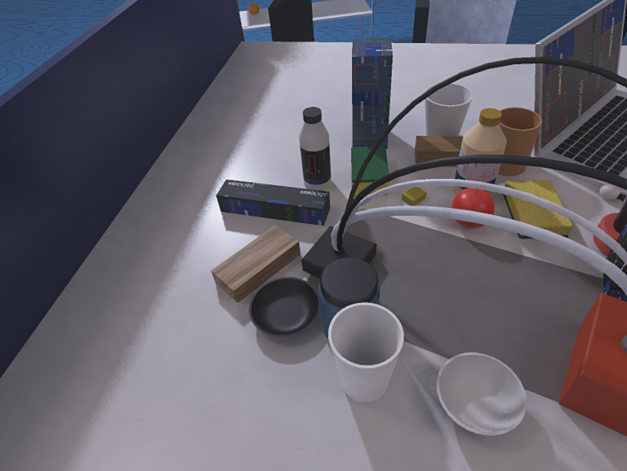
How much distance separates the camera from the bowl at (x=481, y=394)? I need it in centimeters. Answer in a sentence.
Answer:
The bowl at (x=481, y=394) sits about 51.2 cm away.
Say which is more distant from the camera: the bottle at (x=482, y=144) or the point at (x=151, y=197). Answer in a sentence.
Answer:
The point at (x=151, y=197) is deeper.
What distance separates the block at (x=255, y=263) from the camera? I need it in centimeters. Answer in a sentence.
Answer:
The camera is 64.4 cm from the block at (x=255, y=263).
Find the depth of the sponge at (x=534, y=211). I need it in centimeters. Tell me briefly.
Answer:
Somewhere near 68.1 cm.
